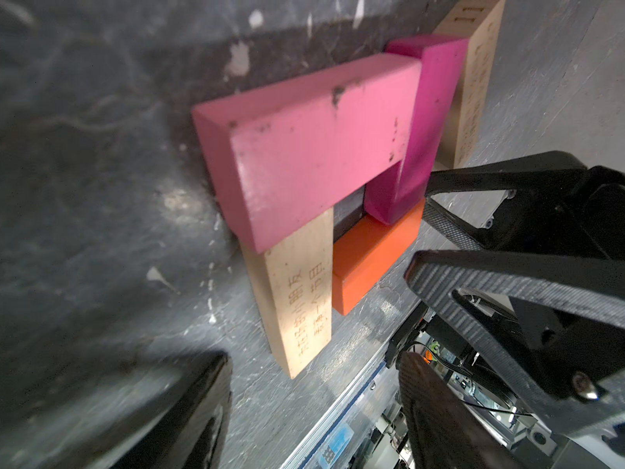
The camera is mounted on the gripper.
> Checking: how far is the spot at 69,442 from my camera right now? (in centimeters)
7 cm
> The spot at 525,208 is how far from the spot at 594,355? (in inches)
3 in
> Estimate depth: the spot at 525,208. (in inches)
5 in
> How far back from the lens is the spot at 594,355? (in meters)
0.08 m
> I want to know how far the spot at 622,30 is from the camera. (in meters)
0.33 m
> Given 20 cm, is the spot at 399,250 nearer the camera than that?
Yes
